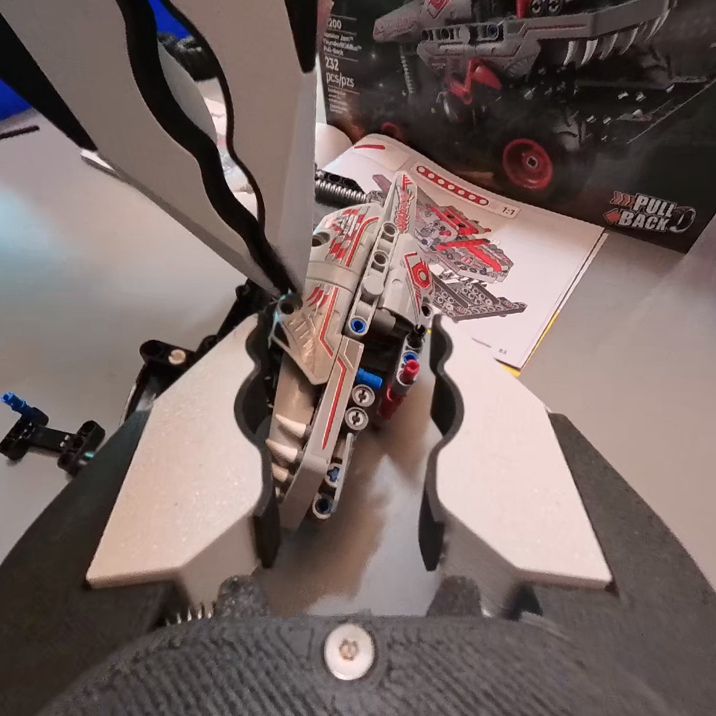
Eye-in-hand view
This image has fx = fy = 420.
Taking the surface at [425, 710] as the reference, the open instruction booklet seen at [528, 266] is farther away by 20 centimetres.
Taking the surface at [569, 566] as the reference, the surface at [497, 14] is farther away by 15 centimetres.
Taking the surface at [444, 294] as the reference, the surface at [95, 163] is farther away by 10 centimetres.
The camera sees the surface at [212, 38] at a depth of 9 centimetres.
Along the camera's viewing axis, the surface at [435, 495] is 7 centimetres out.
